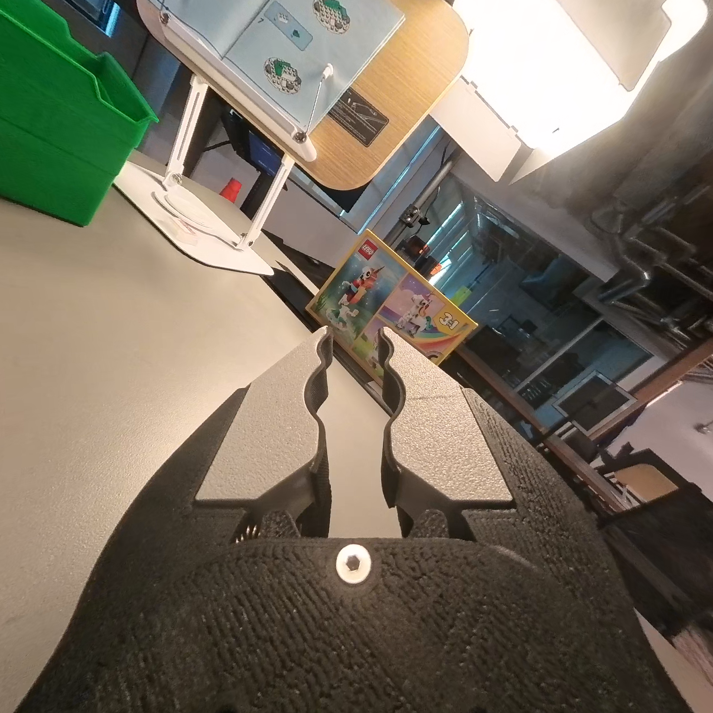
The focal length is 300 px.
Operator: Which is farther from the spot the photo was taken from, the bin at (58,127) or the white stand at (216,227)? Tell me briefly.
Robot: That's the white stand.
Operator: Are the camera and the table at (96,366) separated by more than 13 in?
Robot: No
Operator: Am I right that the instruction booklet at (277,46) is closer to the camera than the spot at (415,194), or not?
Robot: Yes
